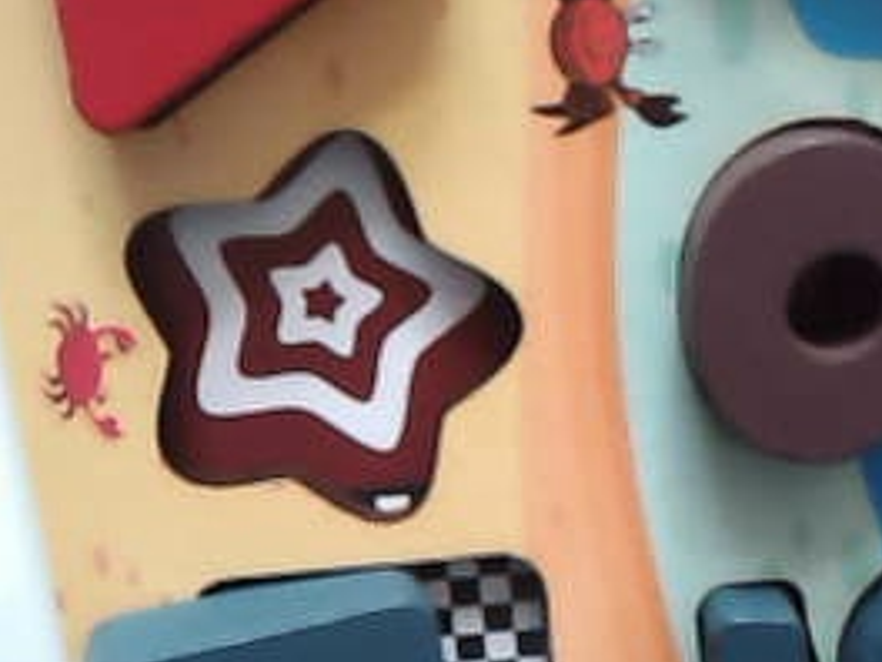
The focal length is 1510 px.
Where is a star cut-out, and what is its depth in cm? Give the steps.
Position in the image: (335, 402)
Edges: (163, 419), (481, 272)
Span in the image = sqrt((481 - 163)^2 + (419 - 272)^2) = 350 px
True span: about 3.4 cm
Depth = focal length * true span / span in the image = 1510 * 3.4 / 350 = 14.7 cm
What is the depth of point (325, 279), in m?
0.143
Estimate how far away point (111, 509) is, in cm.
14.7
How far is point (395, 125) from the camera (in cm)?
13.4
